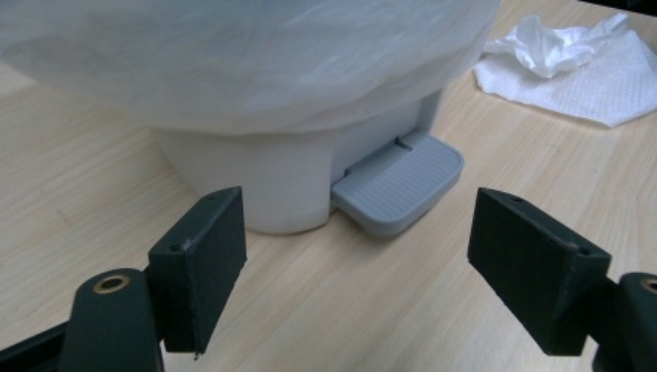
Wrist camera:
need width of the grey ribbed pedal at <392, 185>
Report lengths in inches. Answer: 1.7
For this image, determine the depth of the grey ribbed pedal at <392, 185>. Report lengths in inches. Answer: 6.7
What's the depth to the white tissue at <605, 93>, in inches? Answer: 9.9
